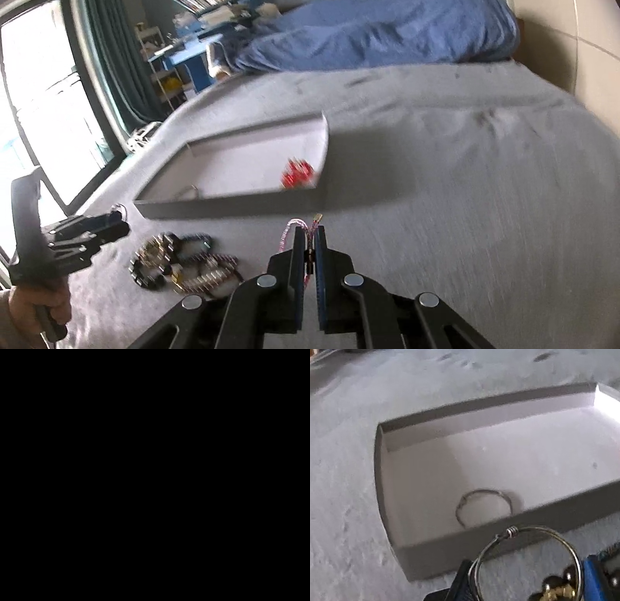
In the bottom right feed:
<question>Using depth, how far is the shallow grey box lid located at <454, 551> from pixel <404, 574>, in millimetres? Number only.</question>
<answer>45</answer>
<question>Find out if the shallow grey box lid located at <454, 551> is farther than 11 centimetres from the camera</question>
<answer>yes</answer>
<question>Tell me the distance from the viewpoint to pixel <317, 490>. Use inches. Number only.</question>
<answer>11.4</answer>
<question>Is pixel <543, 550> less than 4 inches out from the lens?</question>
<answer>no</answer>
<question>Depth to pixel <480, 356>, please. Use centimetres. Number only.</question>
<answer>65.8</answer>
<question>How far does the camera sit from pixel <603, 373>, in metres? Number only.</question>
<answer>0.522</answer>
